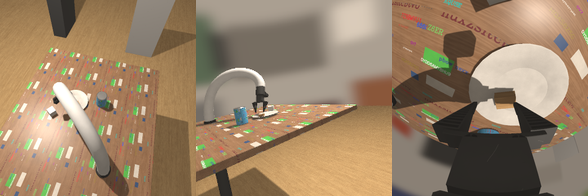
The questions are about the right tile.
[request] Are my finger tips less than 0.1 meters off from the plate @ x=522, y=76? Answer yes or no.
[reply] Yes.
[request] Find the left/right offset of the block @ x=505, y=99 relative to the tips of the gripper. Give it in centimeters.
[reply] 1.7 centimeters to the right.
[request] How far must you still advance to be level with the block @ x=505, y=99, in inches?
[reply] 0.4 inches.
